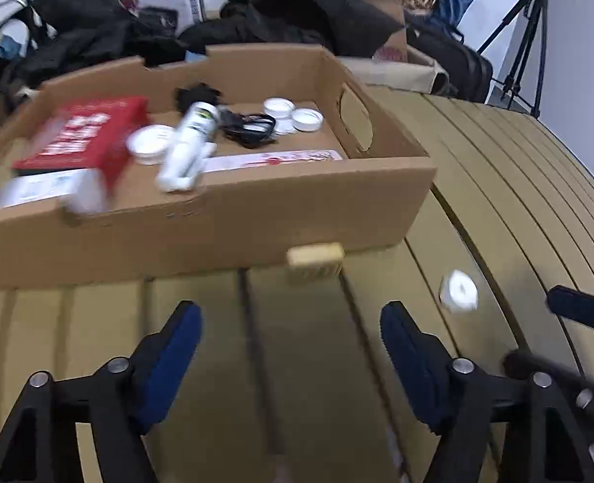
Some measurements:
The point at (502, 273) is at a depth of 0.195 m.
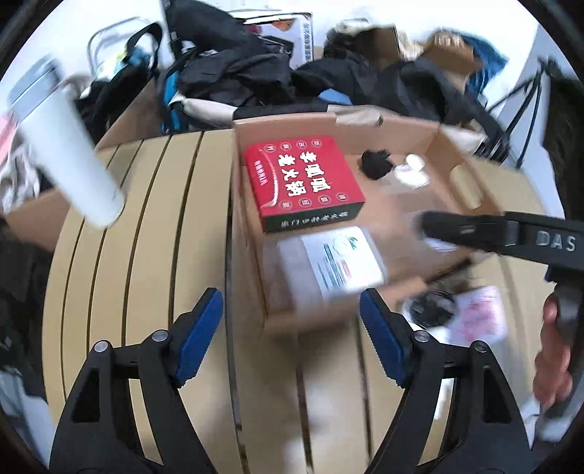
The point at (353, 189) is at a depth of 0.224 m.
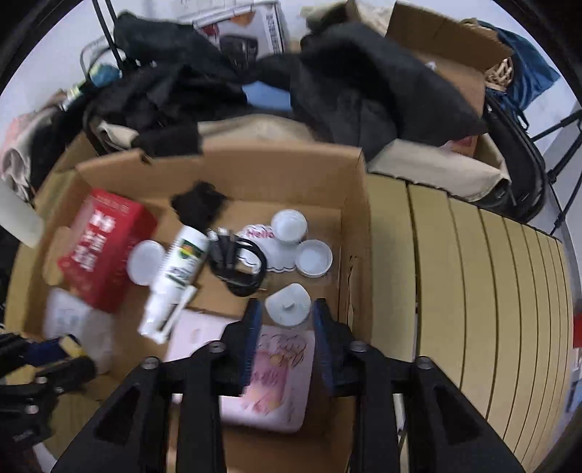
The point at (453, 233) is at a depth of 0.194 m.
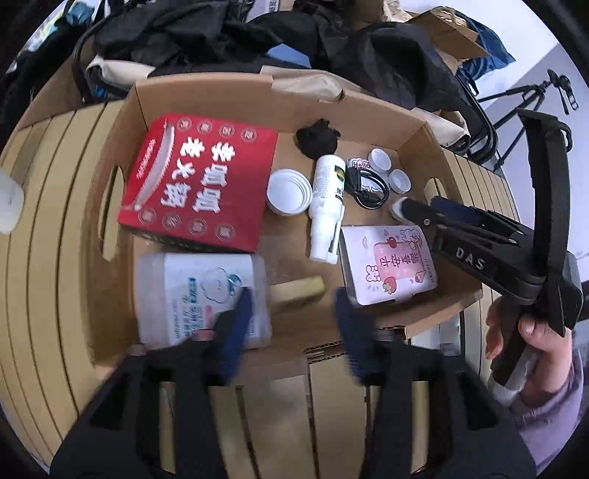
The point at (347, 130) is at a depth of 0.225 m.
